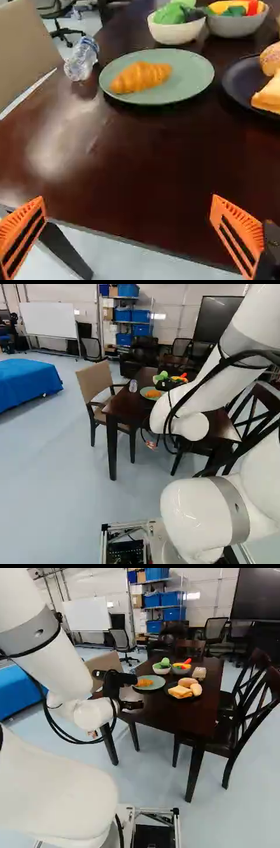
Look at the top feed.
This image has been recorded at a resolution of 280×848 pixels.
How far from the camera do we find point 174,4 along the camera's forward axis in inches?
23.24

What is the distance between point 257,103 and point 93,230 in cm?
33.2

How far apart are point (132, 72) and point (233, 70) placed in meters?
0.22

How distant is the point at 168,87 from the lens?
0.47 meters

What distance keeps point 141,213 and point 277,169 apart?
0.20 m

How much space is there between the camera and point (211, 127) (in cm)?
37.2

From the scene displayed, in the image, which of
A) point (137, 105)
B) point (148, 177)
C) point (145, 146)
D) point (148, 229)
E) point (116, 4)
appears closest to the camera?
point (148, 229)

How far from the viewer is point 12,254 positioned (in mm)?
122

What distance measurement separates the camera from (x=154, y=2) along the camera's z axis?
102.9 cm

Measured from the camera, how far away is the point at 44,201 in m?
0.28

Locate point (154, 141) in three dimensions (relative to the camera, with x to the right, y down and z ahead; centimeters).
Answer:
(2.3, 0.2, 35.6)

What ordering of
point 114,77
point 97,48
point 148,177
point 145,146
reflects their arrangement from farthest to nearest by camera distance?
point 97,48 > point 114,77 > point 145,146 > point 148,177

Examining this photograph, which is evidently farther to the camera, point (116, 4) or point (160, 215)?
point (116, 4)

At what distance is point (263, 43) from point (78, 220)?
25.04 inches

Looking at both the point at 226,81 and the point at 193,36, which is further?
the point at 193,36

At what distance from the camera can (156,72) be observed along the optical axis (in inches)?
18.14

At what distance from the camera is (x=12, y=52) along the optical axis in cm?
78.1

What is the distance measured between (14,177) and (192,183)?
0.27 metres

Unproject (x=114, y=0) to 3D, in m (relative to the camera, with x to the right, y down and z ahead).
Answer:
(-0.301, -1.618, 2.509)

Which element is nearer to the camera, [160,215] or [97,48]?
[160,215]

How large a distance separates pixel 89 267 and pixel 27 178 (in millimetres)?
653

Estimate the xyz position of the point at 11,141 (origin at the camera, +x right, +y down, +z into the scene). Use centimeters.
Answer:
(-23.9, 0.3, 37.5)

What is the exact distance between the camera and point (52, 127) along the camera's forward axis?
40.0cm
